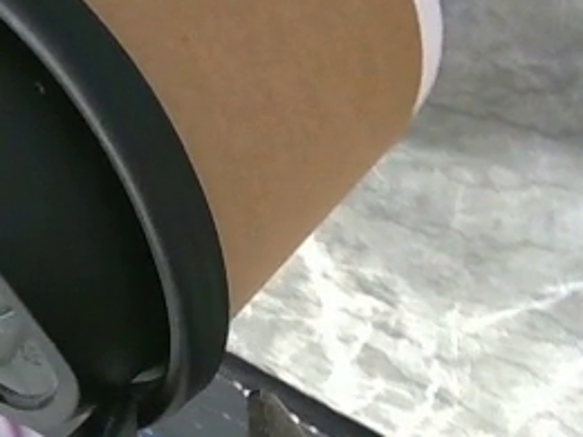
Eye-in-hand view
Q: How much distance separates the camera from the surface at column 25, row 317?
A: Close to 11.5 cm.
Q: Measured from the camera, is the surface at column 386, row 346 farther than the surface at column 146, row 23? (yes/no)
A: yes
Q: Are the camera and the surface at column 299, row 382 separated by more than 46 cm? (yes/no)
A: no
Q: Tell me how far it is between the surface at column 299, row 382 and the surface at column 386, row 346.
A: Looks like 4.5 cm.
Q: How far off is the surface at column 317, row 258 from whoever took this picture?
A: About 24.1 cm.
Q: Which is farther from the spot the photo was taken from, the surface at column 256, row 124 or the surface at column 543, row 209?
A: The more distant is the surface at column 543, row 209.
Q: How far is the surface at column 256, row 124 to the surface at column 146, row 23?
A: 2.2 cm or so.
